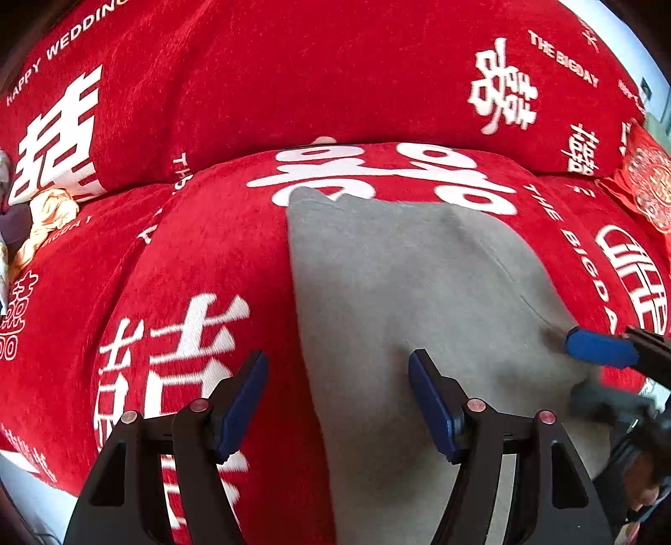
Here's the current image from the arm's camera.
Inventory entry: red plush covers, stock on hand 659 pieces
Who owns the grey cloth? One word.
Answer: Unknown
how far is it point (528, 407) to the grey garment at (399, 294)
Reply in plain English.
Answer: approx 11.5 cm
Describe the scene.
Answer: A piece of grey fabric lies on plush red covers printed with white Chinese characters and English wedding phrases. Black grippers with blue-lined jaws reach in from the bottom and right. Some other fabric items sit at the left edge.
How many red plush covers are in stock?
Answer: The inventory lists 659 pieces in stock.
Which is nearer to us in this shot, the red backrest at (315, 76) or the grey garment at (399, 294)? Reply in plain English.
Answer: The grey garment.
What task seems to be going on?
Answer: Grippers seem to be handling a piece of grey fabric, perhaps to fold or pick it up.
